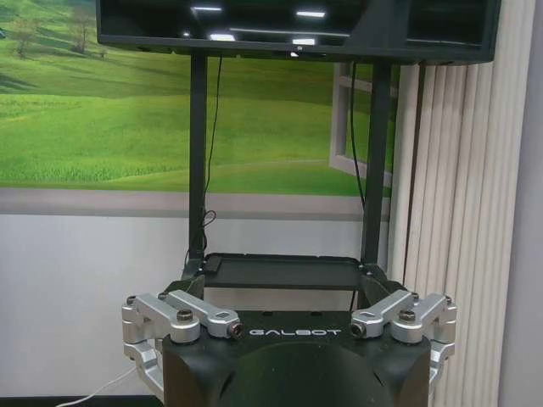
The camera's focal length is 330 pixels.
[request] The spot at pixel [118, 165] — depth? Measure in centimetres. Number only.
[reply] 104.3
[request] In this picture, how far from the camera is the spot at pixel [400, 83]? Measure in centimetres. Number only.
[reply] 101.8
[request] What's the camera depth reading for the spot at pixel [512, 353]? Measure in centimetres. Number only.
[reply] 103.1
[request] Would you say the spot at pixel [289, 28] or the spot at pixel [339, 115] is farther from the camera?
[reply] spot at pixel [339, 115]
